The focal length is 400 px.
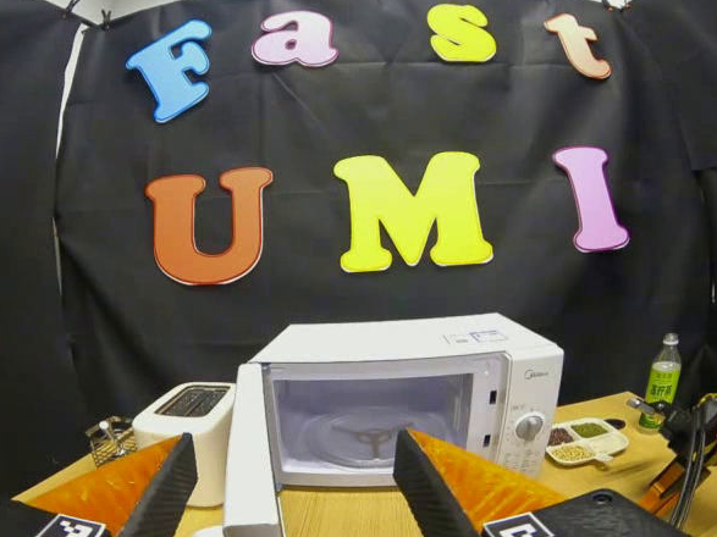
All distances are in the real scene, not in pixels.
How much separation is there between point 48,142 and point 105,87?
24.6 centimetres

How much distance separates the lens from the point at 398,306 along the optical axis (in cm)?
83.6

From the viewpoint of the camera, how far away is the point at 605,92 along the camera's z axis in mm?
823

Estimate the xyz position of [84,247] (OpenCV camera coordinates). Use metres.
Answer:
(-0.697, -0.066, 0.824)

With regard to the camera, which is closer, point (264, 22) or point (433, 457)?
point (433, 457)

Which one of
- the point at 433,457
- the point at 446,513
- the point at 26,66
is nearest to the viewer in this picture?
the point at 446,513

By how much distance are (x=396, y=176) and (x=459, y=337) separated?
1.551 feet

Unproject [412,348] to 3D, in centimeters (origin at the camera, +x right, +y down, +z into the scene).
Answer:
(7.0, 11.5, 48.4)

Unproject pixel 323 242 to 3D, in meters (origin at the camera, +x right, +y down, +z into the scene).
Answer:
(-0.076, -0.065, 0.841)

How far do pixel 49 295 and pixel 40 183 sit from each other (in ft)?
1.108

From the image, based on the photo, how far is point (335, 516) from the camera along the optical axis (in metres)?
0.394

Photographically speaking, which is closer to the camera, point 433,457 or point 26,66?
point 433,457

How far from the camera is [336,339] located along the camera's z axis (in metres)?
0.576

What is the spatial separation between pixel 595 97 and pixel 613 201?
0.337 m

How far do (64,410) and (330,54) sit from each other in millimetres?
1246

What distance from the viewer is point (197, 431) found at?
0.402m

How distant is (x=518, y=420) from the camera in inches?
16.62

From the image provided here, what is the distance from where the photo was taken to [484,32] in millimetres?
864

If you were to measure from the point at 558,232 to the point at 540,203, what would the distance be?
0.285 ft

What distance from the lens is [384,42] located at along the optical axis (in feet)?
2.804

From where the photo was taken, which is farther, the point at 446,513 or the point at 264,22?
the point at 264,22

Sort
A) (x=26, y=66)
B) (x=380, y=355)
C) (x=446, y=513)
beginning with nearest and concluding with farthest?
(x=446, y=513), (x=380, y=355), (x=26, y=66)

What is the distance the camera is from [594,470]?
439 millimetres
